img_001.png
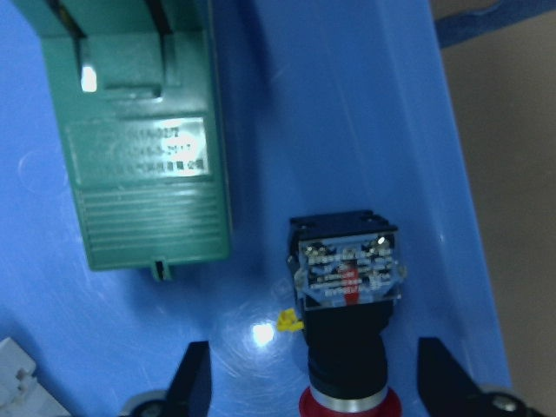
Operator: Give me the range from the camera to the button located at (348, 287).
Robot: That's 13 centimeters.
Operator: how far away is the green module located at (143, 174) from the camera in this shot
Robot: The camera is 11 centimeters from the green module located at (143, 174).
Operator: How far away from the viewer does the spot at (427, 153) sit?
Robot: 13 centimeters.
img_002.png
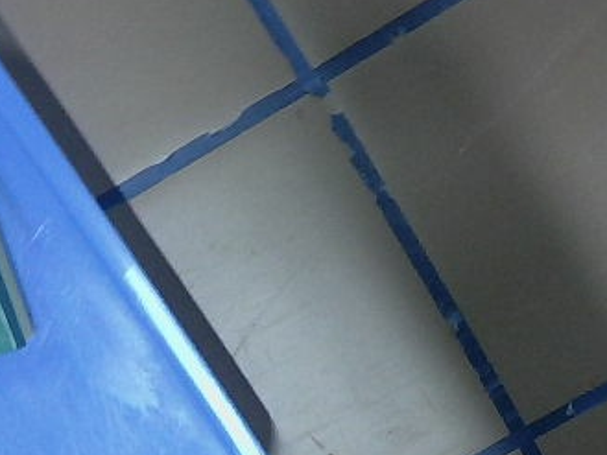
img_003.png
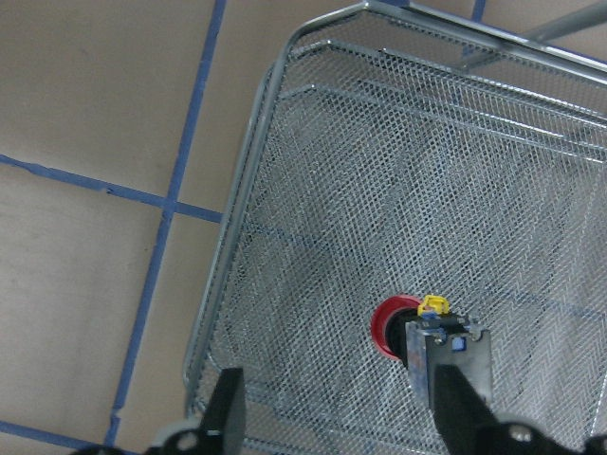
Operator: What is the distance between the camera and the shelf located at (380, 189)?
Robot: About 41 centimeters from the camera.
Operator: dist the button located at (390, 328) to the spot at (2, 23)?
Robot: The distance is about 43 centimeters.
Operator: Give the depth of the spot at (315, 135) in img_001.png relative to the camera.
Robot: The camera is 15 centimeters from the spot at (315, 135) in img_001.png.
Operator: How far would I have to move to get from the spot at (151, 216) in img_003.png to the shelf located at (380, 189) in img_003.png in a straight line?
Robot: 21 centimeters or so.
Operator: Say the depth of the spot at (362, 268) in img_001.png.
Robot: It's 13 centimeters away.
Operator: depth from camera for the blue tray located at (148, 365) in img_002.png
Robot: 48 centimeters.
